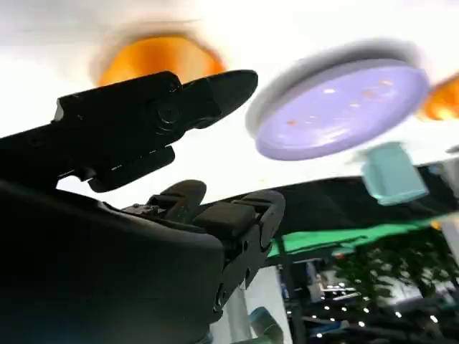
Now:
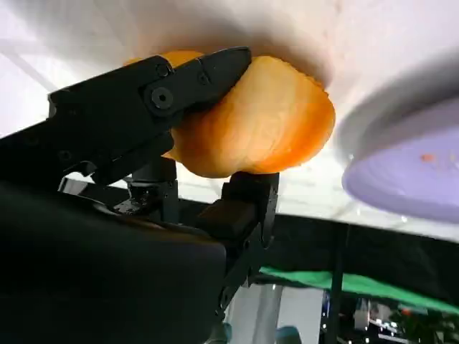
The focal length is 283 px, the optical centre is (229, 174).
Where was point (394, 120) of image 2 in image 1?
[266, 107]
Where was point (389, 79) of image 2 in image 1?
[256, 90]
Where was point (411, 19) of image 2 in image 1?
[254, 69]
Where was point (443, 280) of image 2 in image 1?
[348, 213]
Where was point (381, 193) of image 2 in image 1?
[277, 151]
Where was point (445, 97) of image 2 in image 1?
[280, 92]
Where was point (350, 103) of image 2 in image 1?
[244, 105]
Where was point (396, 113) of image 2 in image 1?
[265, 104]
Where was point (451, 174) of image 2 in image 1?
[305, 128]
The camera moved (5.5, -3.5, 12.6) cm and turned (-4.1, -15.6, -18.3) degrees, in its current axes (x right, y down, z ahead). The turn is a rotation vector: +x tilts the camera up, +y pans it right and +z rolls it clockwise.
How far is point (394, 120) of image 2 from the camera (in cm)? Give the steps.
In image 1: (266, 107)
Lens distortion: small
Corrected for the turn = (266, 107) rotated by (4.1, 15.6, 18.3) degrees = (375, 108)
Shift in x = 375 − 394 = -19 px
Pixels from centre = 375 − 229 = 146 px
Depth = (focal length × move right − pixels from centre × move ahead) ÷ shift = (283 × 5.5 − 146 × 12.6) ÷ (-19) = (1556.5 − 1839.6) ÷ (-19) = -283.1 ÷ (-19) = 14.9 cm
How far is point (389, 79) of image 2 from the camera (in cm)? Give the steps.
In image 1: (256, 90)
Lens distortion: small
Corrected for the turn = (256, 90) rotated by (4.1, 15.6, 18.3) degrees = (370, 87)
Shift in x = 370 − 389 = -19 px
Pixels from centre = 370 − 229 = 141 px
Depth = (focal length × move right − pixels from centre × move ahead) ÷ shift = (283 × 5.5 − 141 × 12.6) ÷ (-19) = (1556.5 − 1776.6) ÷ (-19) = -220.1 ÷ (-19) = 11.6 cm
